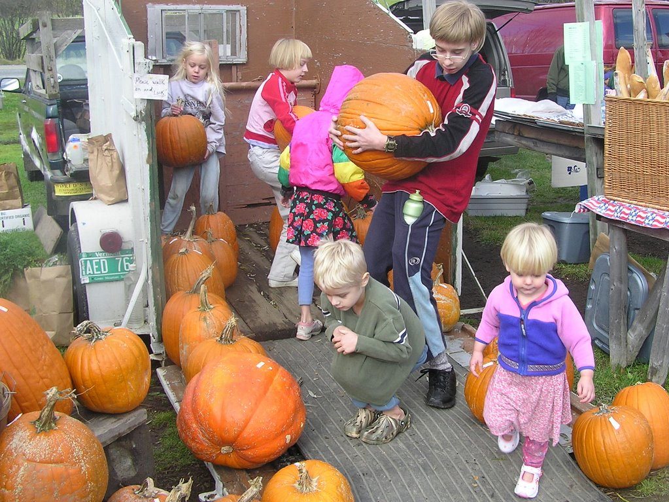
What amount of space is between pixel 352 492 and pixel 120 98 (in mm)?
2731

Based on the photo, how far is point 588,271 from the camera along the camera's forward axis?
657 cm

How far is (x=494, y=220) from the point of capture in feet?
26.9

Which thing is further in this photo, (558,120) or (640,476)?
(558,120)

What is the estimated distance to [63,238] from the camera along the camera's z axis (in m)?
5.54

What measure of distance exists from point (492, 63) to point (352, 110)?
6.55 metres

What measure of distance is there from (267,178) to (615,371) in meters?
2.86

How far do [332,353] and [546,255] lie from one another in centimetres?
197

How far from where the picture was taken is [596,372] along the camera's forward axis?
4.63 meters

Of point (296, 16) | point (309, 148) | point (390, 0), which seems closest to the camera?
point (309, 148)

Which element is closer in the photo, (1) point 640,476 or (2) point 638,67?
(1) point 640,476

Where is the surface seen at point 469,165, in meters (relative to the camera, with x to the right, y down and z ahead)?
(0.67, -0.42, 3.62)

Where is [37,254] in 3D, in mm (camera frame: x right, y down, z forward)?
(-2088, 23, 5114)

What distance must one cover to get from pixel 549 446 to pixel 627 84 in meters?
2.13

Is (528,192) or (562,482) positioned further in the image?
(528,192)

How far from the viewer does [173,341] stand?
4356 millimetres

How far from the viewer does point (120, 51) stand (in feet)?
14.2

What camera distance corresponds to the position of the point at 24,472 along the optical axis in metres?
2.47

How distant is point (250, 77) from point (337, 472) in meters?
5.05

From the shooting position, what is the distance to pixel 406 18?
9.06 m

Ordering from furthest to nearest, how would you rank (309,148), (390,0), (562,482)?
(390,0) > (309,148) > (562,482)

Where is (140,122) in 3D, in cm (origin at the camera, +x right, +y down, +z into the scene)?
(-110, -73, 414)

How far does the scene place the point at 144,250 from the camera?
4.39 m
